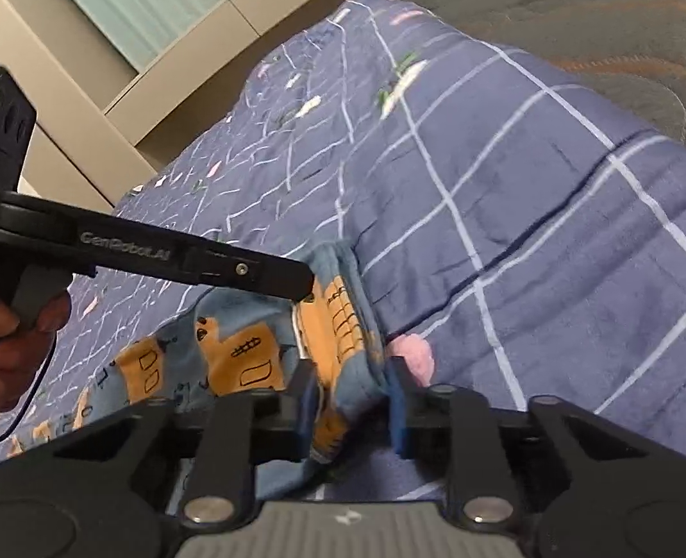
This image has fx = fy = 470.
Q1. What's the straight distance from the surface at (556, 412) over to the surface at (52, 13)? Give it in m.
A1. 2.418 m

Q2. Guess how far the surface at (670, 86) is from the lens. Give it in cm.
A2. Roughly 22.0 cm.

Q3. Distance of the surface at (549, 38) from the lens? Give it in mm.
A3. That's 370 mm.

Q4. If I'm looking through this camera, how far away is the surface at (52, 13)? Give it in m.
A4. It's about 1.637 m away.

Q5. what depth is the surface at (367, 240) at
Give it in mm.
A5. Estimated at 242 mm.

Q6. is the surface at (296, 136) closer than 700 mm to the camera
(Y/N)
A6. Y

